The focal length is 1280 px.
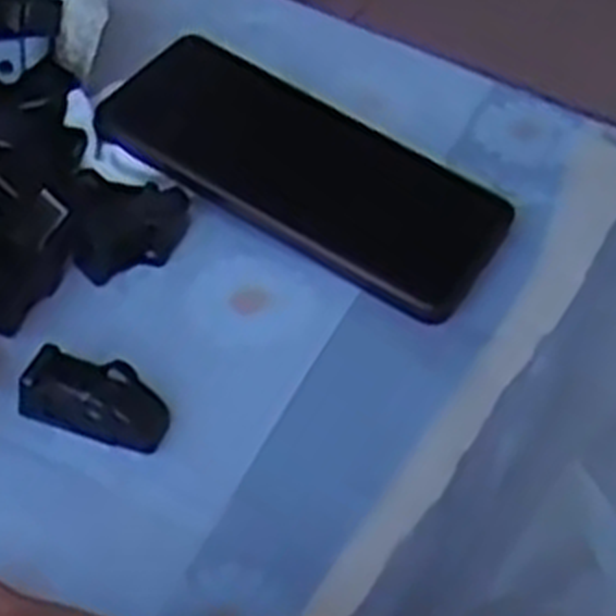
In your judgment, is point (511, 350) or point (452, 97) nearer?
point (511, 350)

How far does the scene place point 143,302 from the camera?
1.589 ft

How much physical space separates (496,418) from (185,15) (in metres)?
0.291

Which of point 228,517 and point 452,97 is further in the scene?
point 452,97

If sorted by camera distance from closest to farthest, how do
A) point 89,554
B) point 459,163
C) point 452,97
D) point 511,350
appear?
point 89,554 → point 511,350 → point 459,163 → point 452,97

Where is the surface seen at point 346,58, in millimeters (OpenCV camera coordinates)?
(19, -123, 624)

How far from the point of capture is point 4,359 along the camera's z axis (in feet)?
1.497

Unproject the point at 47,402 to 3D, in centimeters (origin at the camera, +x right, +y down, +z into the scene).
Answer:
(-8.9, 3.2, 43.2)

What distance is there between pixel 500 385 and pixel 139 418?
13.4 cm

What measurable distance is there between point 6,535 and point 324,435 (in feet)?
0.367

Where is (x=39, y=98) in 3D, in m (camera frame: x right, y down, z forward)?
(-0.110, -0.086, 0.515)

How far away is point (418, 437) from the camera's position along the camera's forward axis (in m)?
0.453

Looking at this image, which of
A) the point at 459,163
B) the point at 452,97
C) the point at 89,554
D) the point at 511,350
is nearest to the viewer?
the point at 89,554

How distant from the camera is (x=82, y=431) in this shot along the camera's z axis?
0.432m

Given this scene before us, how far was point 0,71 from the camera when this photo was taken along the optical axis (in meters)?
0.516

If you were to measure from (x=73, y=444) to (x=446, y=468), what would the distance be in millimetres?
127

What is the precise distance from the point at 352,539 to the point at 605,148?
0.246 meters

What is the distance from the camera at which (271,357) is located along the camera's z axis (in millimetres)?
466

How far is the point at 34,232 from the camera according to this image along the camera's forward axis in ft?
1.541

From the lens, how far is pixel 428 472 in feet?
1.451

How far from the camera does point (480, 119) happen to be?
58.4 cm

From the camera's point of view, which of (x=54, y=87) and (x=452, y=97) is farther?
(x=452, y=97)

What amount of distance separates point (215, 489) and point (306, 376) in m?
0.058
